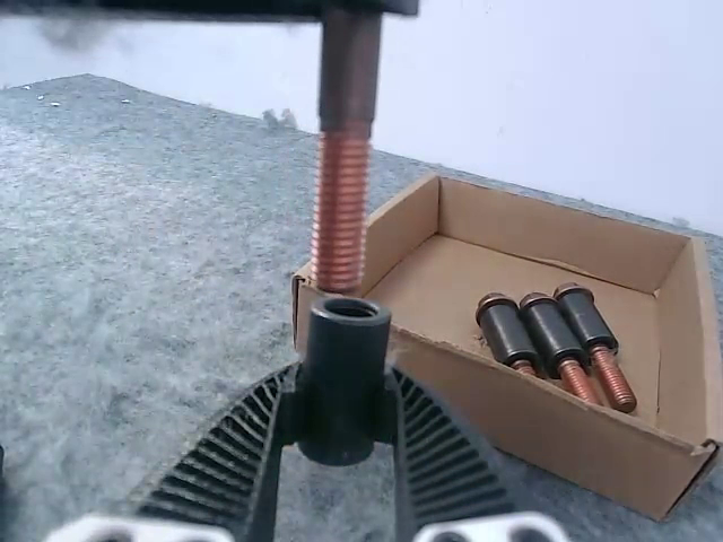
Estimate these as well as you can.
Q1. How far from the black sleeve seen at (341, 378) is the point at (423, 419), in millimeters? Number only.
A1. 23

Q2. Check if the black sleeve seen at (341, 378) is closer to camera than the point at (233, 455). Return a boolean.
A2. False

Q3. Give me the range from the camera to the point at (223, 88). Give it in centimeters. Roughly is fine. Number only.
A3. 68

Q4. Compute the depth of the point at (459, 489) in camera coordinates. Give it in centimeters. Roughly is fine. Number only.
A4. 9

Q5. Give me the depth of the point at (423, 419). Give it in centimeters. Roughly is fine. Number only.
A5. 10

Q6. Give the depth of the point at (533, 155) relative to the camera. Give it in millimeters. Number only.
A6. 537

